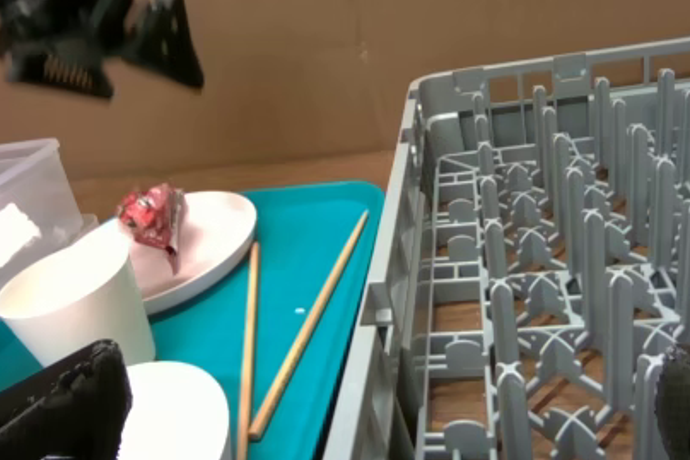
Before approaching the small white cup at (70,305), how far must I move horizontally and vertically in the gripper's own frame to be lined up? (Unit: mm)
left by 182 mm and down by 129 mm
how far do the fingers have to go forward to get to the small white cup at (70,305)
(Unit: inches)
~7.1 in
